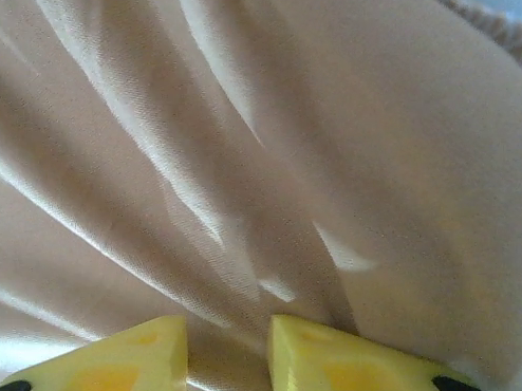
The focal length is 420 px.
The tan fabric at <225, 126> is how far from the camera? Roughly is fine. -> 8 cm
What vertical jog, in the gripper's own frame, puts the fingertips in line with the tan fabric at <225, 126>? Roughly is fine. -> up 5 cm
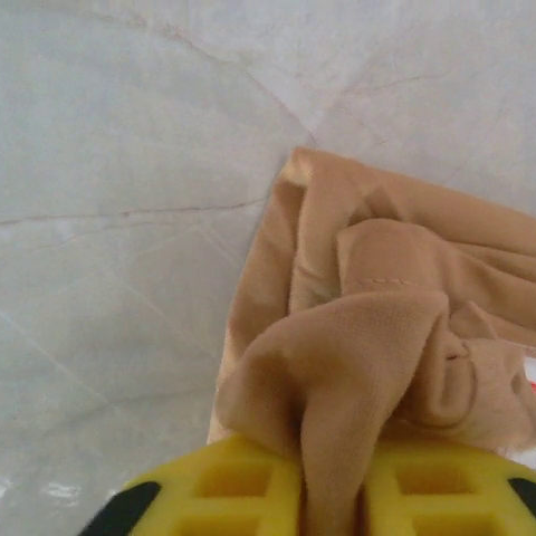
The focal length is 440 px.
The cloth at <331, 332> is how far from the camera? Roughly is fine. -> 7 cm
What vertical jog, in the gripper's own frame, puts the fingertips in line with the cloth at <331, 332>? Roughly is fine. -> up 3 cm
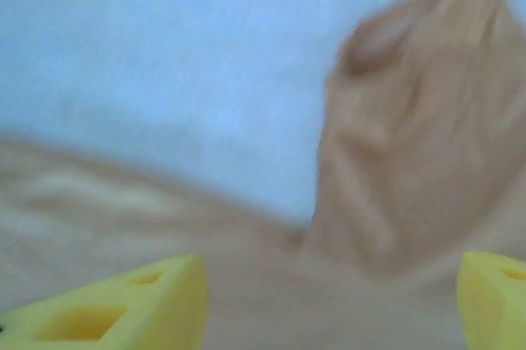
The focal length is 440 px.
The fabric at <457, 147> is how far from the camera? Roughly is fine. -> 22 cm
